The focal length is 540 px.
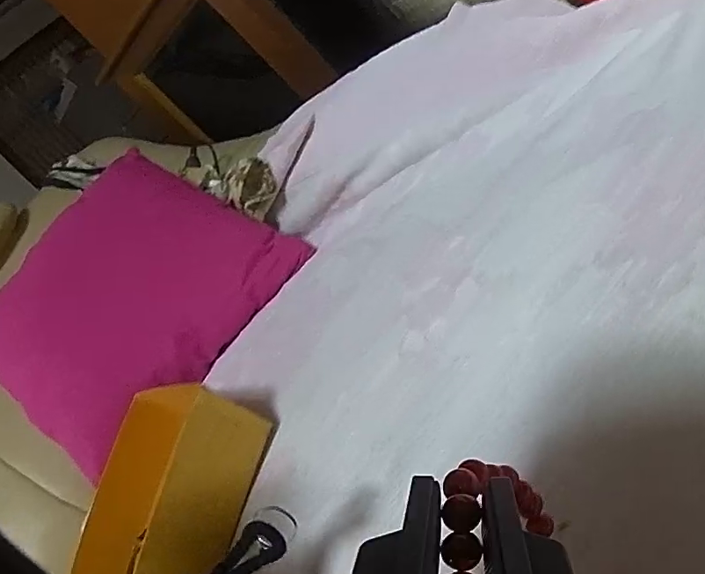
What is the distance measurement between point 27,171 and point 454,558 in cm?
483.7

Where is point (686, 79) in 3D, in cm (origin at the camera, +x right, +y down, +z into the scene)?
(22.3, -15.4, 30.7)

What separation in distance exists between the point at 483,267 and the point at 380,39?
33.68 inches

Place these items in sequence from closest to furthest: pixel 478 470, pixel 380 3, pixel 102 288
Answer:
pixel 478 470, pixel 102 288, pixel 380 3

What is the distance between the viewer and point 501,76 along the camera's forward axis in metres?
0.51

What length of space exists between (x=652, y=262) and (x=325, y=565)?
22.8 cm

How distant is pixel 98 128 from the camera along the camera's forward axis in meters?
4.20

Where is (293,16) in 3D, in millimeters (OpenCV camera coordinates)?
(-127, -497, 908)

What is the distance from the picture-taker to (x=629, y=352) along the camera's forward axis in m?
0.21

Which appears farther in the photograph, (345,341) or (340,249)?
(340,249)

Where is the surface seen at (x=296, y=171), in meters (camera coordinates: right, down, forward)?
(-0.075, -0.150, 0.695)

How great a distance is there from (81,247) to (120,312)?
127 millimetres

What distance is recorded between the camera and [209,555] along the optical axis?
321 millimetres

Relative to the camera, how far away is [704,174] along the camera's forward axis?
23.6 cm

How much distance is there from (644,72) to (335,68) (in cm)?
69.2

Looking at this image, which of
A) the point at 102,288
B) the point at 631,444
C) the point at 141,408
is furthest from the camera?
the point at 102,288

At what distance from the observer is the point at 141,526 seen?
1.531 ft

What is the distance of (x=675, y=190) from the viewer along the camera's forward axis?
0.808 feet

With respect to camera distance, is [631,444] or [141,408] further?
[141,408]

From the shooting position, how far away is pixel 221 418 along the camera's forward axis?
0.35 m

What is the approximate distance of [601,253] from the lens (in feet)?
0.86

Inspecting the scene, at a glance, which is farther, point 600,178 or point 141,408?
point 141,408

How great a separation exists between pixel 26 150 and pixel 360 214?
4.54m
